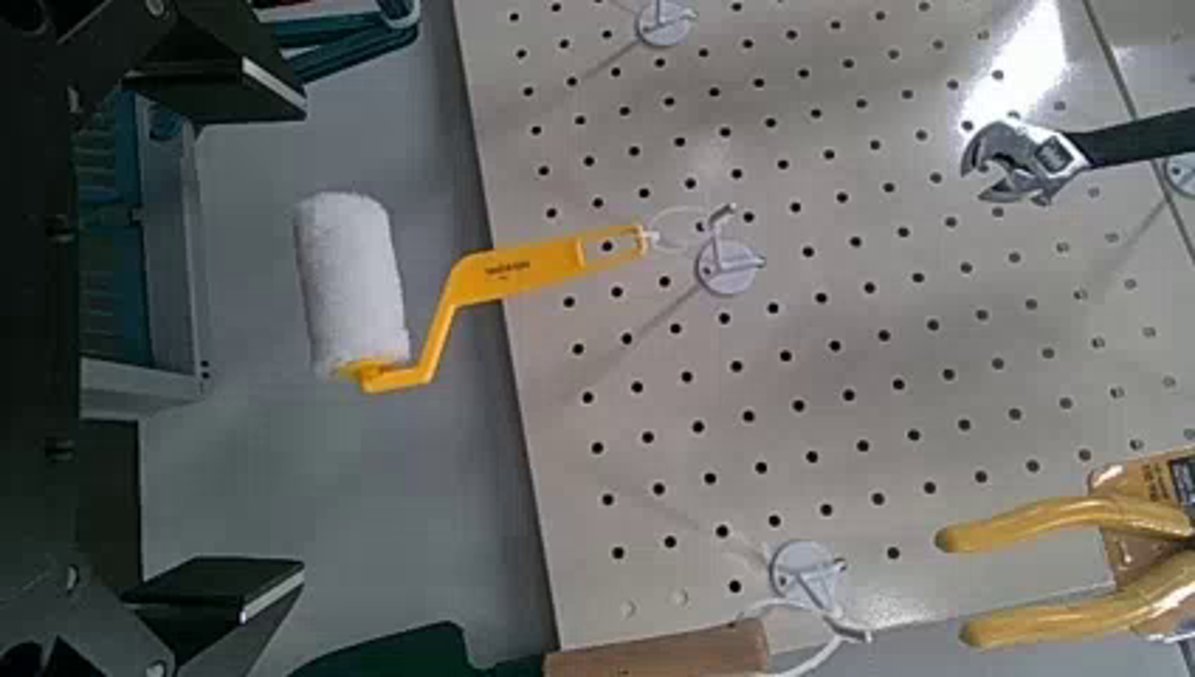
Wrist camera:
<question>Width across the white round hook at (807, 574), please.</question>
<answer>3.5 centimetres</answer>
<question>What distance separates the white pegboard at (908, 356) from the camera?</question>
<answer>34.7 centimetres</answer>
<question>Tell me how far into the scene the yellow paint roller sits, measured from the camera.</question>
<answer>26.4 centimetres</answer>
